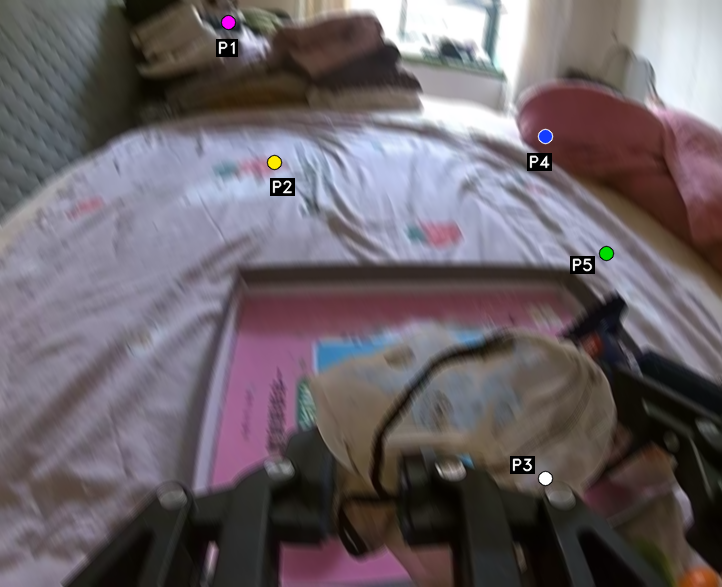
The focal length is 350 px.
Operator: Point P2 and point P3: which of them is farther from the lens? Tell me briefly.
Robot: Probably point P2.
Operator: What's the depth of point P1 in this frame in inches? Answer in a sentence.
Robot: I'd estimate 37.4 inches.
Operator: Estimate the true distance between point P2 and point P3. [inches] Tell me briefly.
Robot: 21.4 inches
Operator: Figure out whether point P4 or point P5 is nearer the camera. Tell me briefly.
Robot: Should be point P5.
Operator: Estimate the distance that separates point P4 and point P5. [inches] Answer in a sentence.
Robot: That's roughly 18.2 inches.
